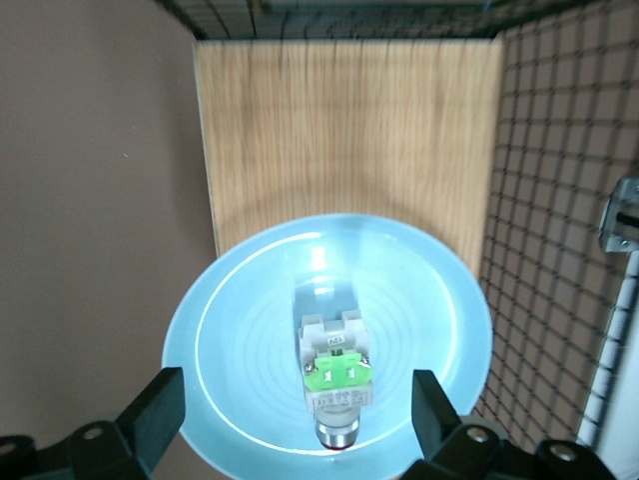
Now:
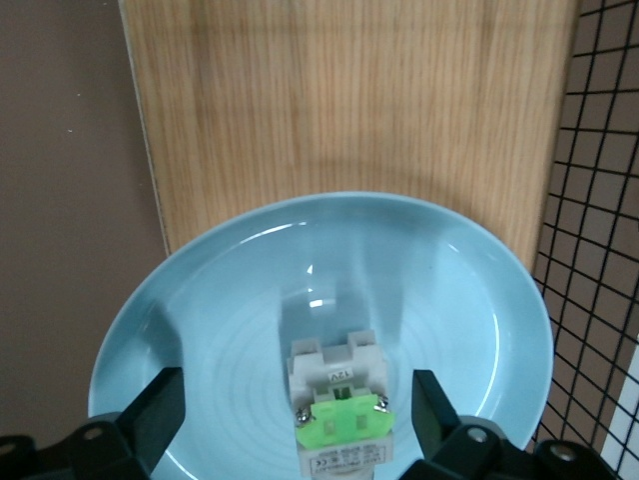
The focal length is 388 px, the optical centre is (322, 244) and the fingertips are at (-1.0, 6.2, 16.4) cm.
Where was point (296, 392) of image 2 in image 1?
[304, 352]
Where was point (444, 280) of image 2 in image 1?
[411, 276]
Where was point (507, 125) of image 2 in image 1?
[456, 167]
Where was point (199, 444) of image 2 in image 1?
[232, 396]
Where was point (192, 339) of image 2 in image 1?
[232, 314]
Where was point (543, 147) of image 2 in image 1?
[483, 183]
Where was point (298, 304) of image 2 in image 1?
[306, 290]
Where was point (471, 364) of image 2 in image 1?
[434, 340]
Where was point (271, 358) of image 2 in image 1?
[286, 329]
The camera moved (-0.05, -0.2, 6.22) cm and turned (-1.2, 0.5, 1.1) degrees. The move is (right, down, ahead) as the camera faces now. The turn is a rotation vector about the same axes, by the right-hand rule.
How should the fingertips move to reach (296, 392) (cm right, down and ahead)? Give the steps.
Match in image 1: (304, 352)
Lens distortion: small
Without the rotation = (304, 352) rotated by (1.2, -0.5, -1.1) degrees = (303, 344)
Disparity in y = 344 - 392 = -48 px
Pixels from centre = 344 - 244 = 100 px
Depth = (focal length × move down - pixels from centre × move ahead) / disparity = (388 × (-0.2) - 100 × 6.22) / (-48) = (-77.6 - 622) / (-48) = -699.6 / (-48) = 14.6 cm
Right of the camera = (x - centre x) × depth / focal length = (296 - 322) × 14.6 / 388 = -1.0 cm
Down from the camera = (y - centre y) × depth / focal length = (392 - 244) × 14.6 / 388 = 5.6 cm
From the fingertips = (right, down, depth) - fingertips = (-1.0, 5.6, 14.6) - (-1.0, 6.2, 16.4) = (0.0, -0.6, -1.8) cm
Between the fingers? yes
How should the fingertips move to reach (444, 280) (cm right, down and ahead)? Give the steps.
Match in image 1: (411, 276)
Lens distortion: small
Without the rotation = (411, 276) rotated by (1.2, -0.5, -1.1) degrees = (408, 266)
Disparity in x = 408 - 444 = -36 px
Pixels from centre = 408 - 322 = 86 px
Depth = (focal length × move right - pixels from centre × move ahead) / disparity = (388 × (-0.05) - 86 × 6.22) / (-36) = (-19.4 - 534.92) / (-36) = -554.32 / (-36) = 15.4 cm
Right of the camera = (x - centre x) × depth / focal length = (444 - 322) × 15.4 / 388 = 4.8 cm
Down from the camera = (y - centre y) × depth / focal length = (280 - 244) × 15.4 / 388 = 1.4 cm
From the fingertips = (right, down, depth) - fingertips = (4.8, 1.4, 15.4) - (-1.0, 6.2, 16.4) = (5.8, -4.8, -1.0) cm
Between the fingers? no
